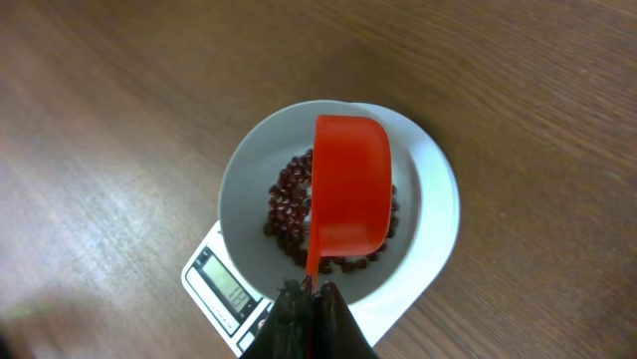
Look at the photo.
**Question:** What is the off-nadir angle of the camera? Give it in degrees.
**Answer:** 21

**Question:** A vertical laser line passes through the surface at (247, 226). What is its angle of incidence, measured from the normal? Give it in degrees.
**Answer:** 71

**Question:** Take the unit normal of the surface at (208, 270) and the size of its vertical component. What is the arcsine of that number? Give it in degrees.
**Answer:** 84

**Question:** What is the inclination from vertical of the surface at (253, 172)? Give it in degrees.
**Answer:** 20

